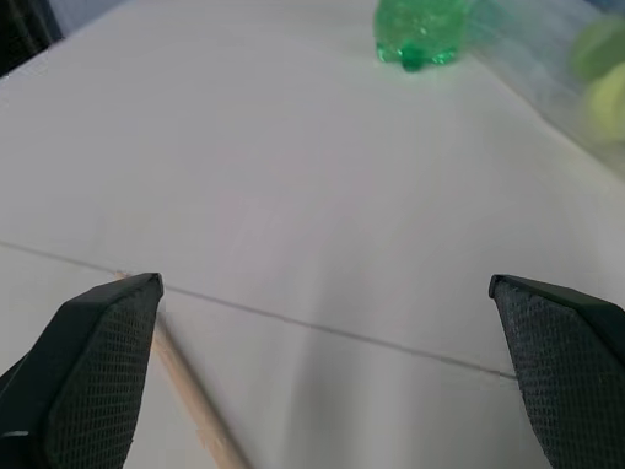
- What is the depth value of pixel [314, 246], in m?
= 0.228
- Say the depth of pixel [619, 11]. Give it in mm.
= 267
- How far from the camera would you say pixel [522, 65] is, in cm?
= 30.3
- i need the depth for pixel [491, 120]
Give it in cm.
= 30.1
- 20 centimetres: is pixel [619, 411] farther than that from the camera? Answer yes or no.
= no
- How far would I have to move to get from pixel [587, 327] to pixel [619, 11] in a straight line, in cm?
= 26.3
